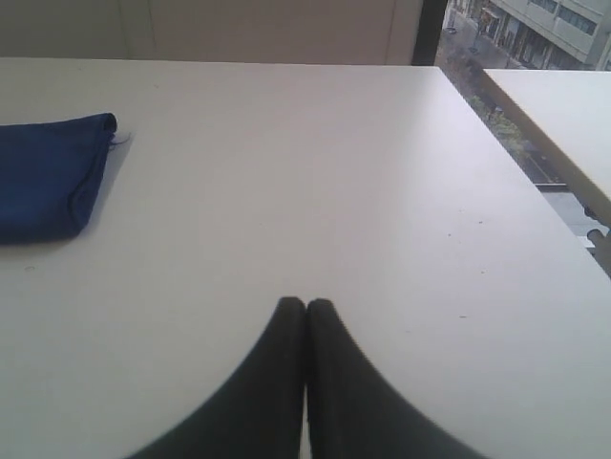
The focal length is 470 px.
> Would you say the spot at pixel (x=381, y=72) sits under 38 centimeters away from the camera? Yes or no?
no
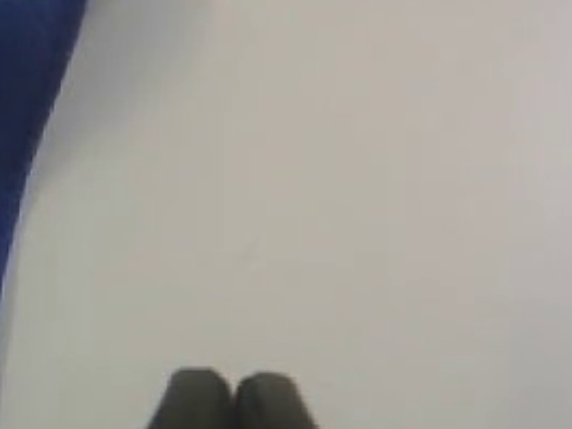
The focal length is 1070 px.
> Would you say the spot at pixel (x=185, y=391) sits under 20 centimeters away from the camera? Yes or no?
yes
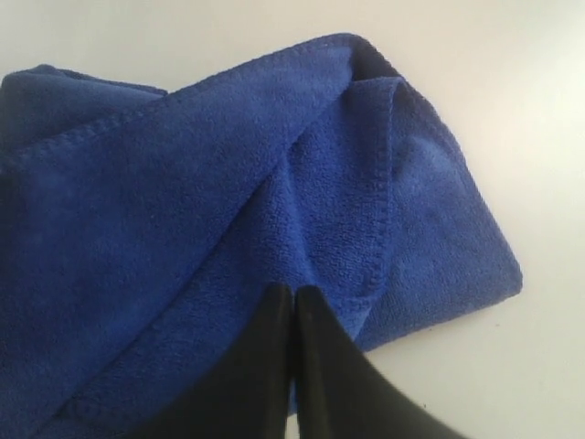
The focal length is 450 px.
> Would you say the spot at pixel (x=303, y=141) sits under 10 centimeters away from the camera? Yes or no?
no
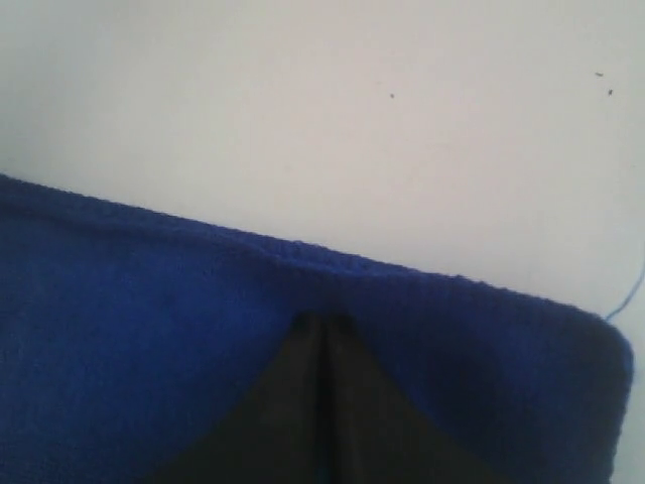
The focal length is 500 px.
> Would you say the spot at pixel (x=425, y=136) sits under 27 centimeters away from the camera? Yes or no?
yes
